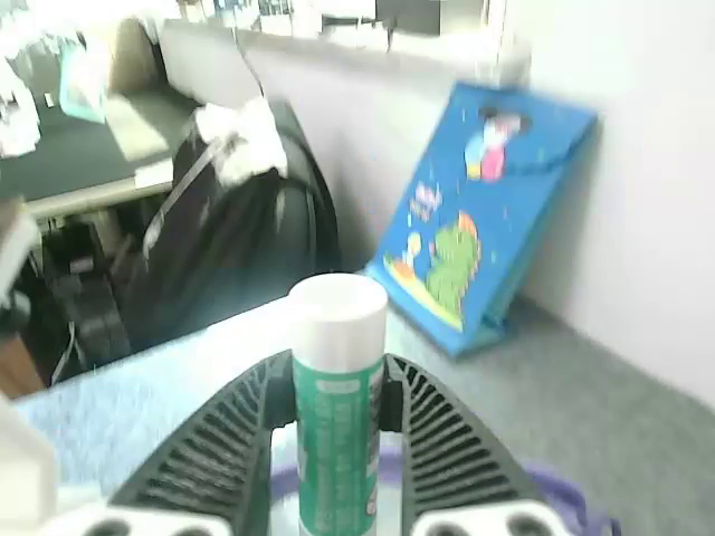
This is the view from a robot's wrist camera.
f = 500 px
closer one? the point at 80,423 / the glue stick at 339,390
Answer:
glue stick at 339,390
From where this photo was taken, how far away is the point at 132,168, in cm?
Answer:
114.1
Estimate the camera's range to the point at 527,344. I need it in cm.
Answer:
54.5
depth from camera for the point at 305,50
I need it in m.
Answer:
0.910
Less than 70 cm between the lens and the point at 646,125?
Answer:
yes
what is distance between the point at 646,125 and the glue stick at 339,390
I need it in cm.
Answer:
42.7
